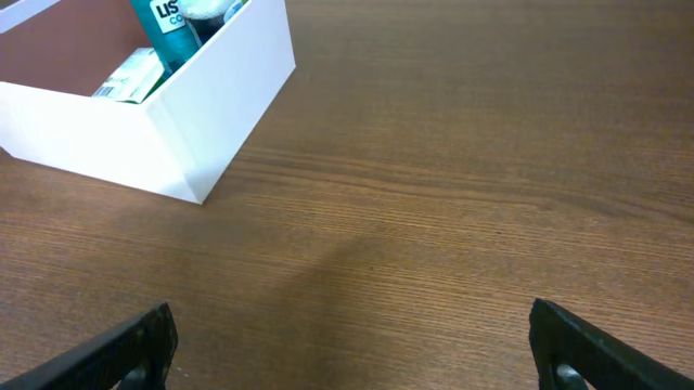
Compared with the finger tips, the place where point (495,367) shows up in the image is lower.
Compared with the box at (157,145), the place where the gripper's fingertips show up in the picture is lower.
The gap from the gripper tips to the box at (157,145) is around 188 mm.
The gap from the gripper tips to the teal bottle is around 290 mm.
